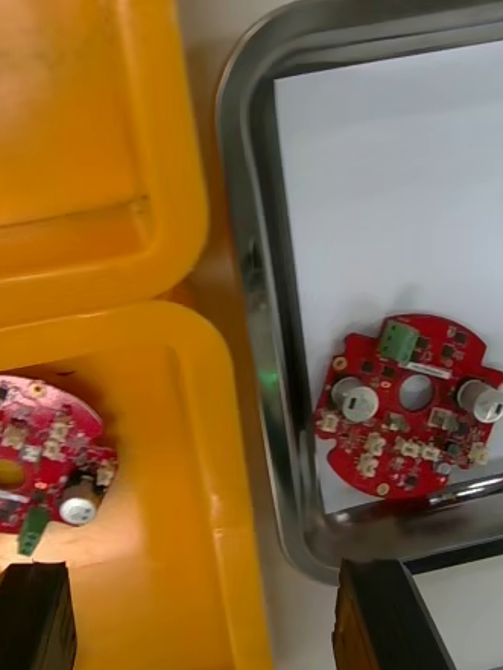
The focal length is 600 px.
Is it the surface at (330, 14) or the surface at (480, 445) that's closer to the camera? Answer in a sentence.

Weighing the surface at (330, 14) against the surface at (480, 445) for camera distance, the nearer is the surface at (330, 14).

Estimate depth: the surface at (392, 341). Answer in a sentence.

From where the picture was taken, the surface at (392, 341) is about 27.4 centimetres away.

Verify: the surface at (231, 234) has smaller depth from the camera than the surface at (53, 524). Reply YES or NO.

YES.

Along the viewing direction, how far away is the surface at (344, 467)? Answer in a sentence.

Along the camera's viewing axis, the surface at (344, 467) is 28.8 centimetres out.

